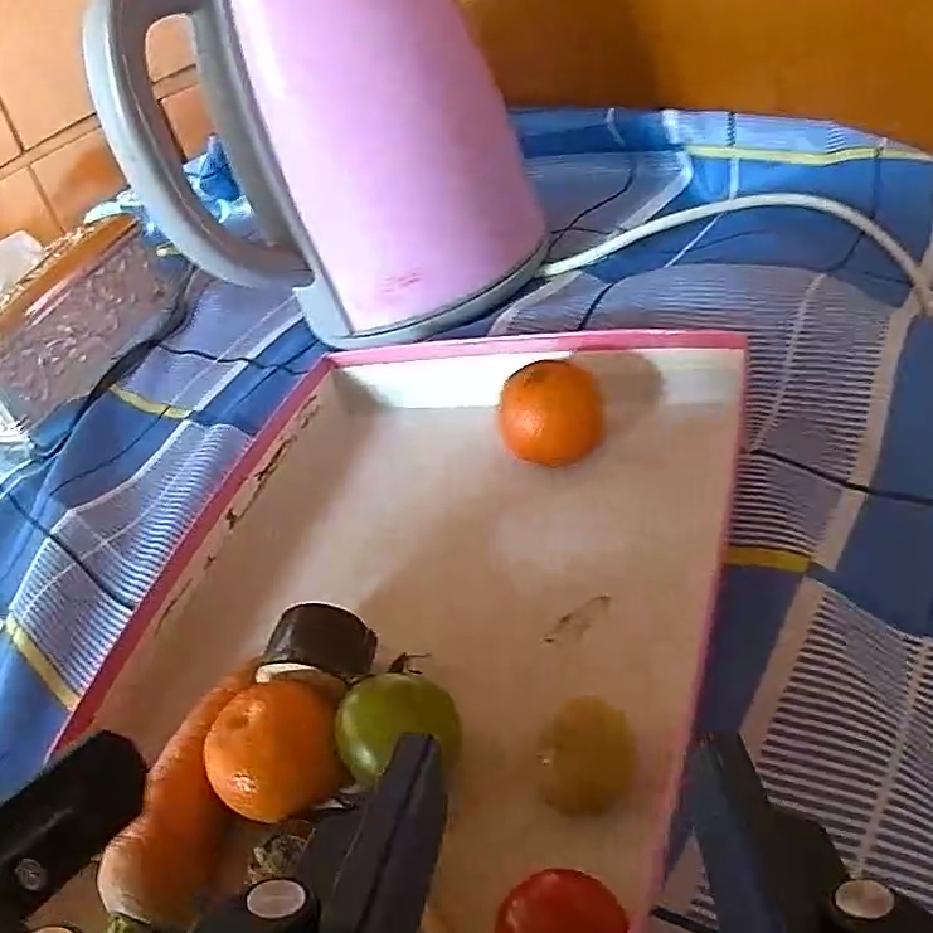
Input: Would a finger opening of 1.2 centimetres be wide enough for the yellowish fruit at <584, 754>?
Output: no
Input: In this photo, which way must the red tomato at <560, 932> travel vertically to reach the yellowish fruit at <584, 754>: up or down?
Output: up
